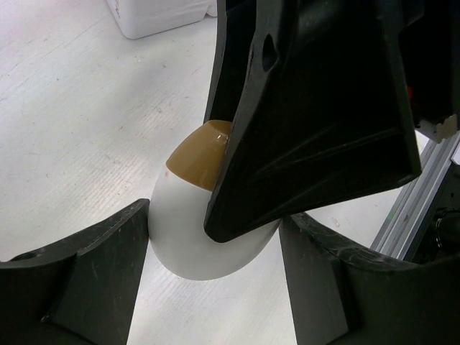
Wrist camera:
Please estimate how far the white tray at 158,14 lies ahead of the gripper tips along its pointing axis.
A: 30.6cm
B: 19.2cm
B: 19.2cm
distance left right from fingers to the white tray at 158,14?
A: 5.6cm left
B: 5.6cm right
A: 5.6cm left
